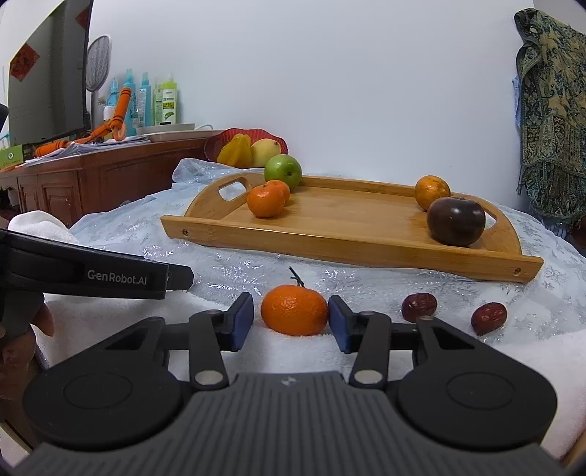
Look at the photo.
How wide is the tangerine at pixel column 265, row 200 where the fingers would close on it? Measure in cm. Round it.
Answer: Approx. 4 centimeters.
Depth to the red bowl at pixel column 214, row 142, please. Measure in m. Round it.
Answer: Approx. 0.69 meters.
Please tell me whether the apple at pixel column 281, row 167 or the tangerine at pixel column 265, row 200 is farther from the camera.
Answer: The apple.
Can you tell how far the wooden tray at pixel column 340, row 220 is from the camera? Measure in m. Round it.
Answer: Approx. 0.31 meters.
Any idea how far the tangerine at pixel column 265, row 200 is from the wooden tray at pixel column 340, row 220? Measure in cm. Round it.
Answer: Approx. 9 centimeters.
